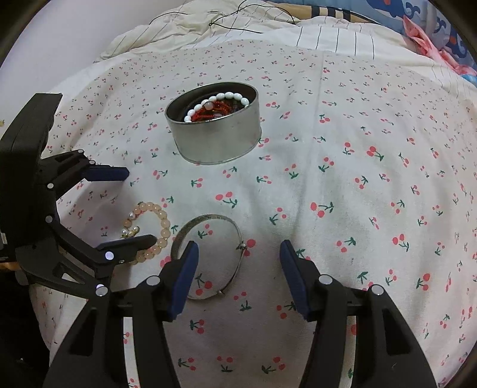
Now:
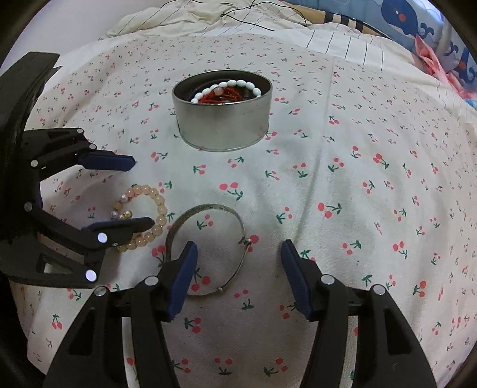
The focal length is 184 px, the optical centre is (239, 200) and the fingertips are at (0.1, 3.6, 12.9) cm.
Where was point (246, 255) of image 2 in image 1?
[242, 259]
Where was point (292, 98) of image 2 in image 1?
[283, 102]
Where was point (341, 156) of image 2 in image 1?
[332, 155]
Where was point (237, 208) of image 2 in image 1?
[233, 215]
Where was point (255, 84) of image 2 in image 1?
[242, 94]
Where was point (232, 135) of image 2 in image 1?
[225, 147]
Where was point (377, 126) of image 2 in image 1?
[370, 117]
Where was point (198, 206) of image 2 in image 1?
[198, 217]
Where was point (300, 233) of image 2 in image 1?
[294, 233]
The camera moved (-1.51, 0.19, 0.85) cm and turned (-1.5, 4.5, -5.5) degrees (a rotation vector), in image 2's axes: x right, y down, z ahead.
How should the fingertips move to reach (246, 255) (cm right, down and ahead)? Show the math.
Same point in image 1: (242, 259)
Lens distortion: small
With the camera's turn undone = (242, 259) rotated by (1.5, -4.5, 5.5) degrees = (222, 253)
Disparity in x = 222 - 246 = -24 px
Pixels from centre = 222 - 239 = -17 px
Depth = (focal length * move right - pixels from centre * move ahead) / disparity = (184 * (-1.51) - (-17) * 0.85) / (-24) = (-277.84 - (-14.45)) / (-24) = -263.39 / (-24) = 11.0 cm
Right of the camera = (x - centre x) * depth / focal length = (246 - 239) * 11.0 / 184 = 0.4 cm
Down from the camera = (y - centre y) * depth / focal length = (255 - 200) * 11.0 / 184 = 3.3 cm
From the fingertips = (right, down, depth) - fingertips = (0.4, 3.3, 11.0) - (0.1, 3.6, 12.9) = (0.3, -0.3, -1.9) cm
Is that point where the fingertips would close? yes
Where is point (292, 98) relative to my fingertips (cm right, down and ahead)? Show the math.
Same point in image 1: (283, 102)
Lens distortion: too large to triangulate
Depth by eye: about 20.0 cm
Right of the camera: about 6.7 cm
Down from the camera: about -12.8 cm
From the fingertips = (right, down, depth) - fingertips = (6.7, -12.8, 20.0) - (0.1, 3.6, 12.9) = (6.6, -16.4, 7.1) cm
Is that point where the fingertips would close? no
